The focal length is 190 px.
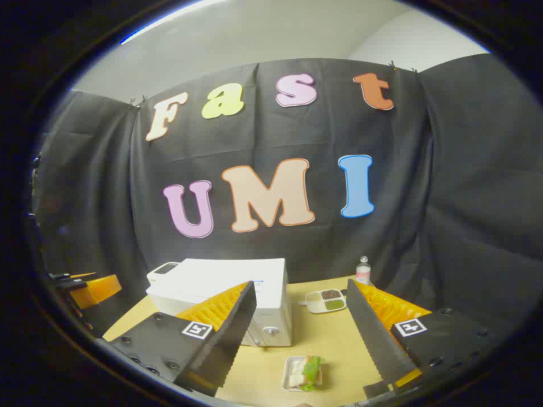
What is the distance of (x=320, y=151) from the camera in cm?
71.8

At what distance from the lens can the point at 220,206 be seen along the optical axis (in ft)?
2.624

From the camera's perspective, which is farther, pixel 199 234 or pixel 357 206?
pixel 199 234

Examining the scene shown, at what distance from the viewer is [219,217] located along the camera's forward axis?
81.0 centimetres

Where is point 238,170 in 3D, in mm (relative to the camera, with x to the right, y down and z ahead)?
(-145, -161, 764)

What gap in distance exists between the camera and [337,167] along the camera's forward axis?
72.0cm

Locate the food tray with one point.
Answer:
[288, 383]

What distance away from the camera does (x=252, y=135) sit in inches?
29.39

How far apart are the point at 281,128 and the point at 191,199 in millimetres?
558

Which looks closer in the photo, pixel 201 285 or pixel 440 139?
pixel 201 285

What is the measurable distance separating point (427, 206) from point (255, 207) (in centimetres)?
86.2

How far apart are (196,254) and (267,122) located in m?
0.806

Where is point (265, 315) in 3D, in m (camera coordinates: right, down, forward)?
(-0.026, 0.302, 0.357)

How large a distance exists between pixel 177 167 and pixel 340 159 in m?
0.764

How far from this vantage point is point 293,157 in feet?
2.409

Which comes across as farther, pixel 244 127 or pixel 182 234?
pixel 182 234

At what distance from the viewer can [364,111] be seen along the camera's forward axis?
2.203 ft

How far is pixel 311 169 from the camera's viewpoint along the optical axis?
28.82 inches
